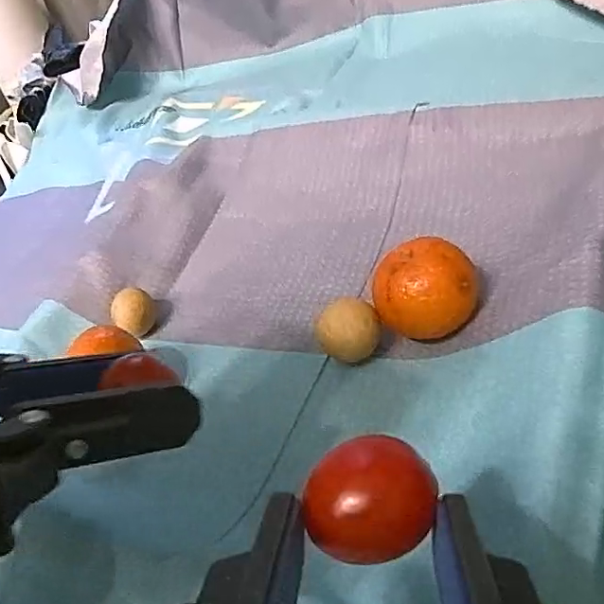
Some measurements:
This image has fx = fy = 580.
Input: The tan round fruit located at (131, 309) would linger in the frame longest under a pan in which direction, right or left?
Output: left
Input: Drawing a vertical divider line midway between the tan round fruit located at (131, 309) and the small yellow fruit located at (346, 330), which side of it is the tan round fruit located at (131, 309) on, left or right?
Output: left
